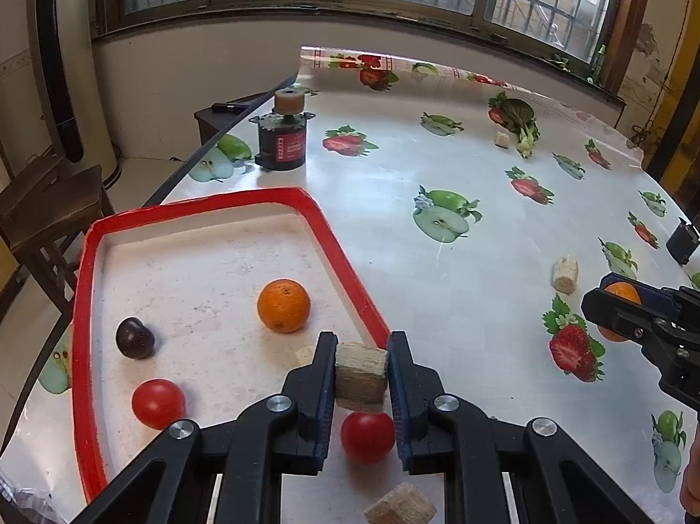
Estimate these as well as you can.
- If a person described the red tomato at <156, 400> as being to the left of the orange at <282, 301> here, did they get it right? Return JSON.
- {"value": "yes"}
- If the picture were reflected across its vertical centre line, is the orange at <282, 301> then to the right or left of the red tomato at <156, 400>? Return JSON.
- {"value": "left"}
- Pushing the red-rimmed tray at <186, 267> leftward: does that bring it nearer the image centre? Return JSON.
- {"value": "no"}
